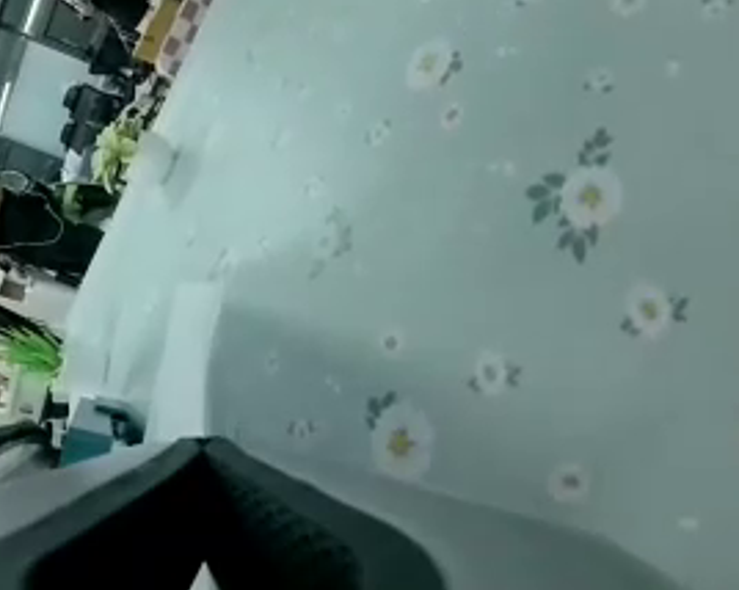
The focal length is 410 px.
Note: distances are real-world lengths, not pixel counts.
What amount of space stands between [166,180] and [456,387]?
0.364 metres

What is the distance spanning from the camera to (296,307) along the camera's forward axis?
0.575 ft

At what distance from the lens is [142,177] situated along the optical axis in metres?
0.360

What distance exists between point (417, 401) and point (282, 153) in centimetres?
15.2

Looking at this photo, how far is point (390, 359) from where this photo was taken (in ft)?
0.446

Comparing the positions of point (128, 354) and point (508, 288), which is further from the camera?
point (128, 354)

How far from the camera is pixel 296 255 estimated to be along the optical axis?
0.184 metres

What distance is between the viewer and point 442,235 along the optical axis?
0.133 meters

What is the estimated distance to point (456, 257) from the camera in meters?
0.128

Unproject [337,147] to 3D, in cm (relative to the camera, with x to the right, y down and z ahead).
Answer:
(-1.2, -6.5, 18.1)

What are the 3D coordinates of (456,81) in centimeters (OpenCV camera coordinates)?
(3.4, -7.2, 14.1)

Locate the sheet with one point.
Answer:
[183, 357]

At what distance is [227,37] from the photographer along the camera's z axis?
354 mm

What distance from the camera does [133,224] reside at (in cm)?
42.3

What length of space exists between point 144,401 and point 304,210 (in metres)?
0.190

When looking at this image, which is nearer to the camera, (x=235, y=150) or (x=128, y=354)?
(x=235, y=150)

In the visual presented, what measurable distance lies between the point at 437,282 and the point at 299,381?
0.220 ft

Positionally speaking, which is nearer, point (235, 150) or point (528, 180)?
point (528, 180)
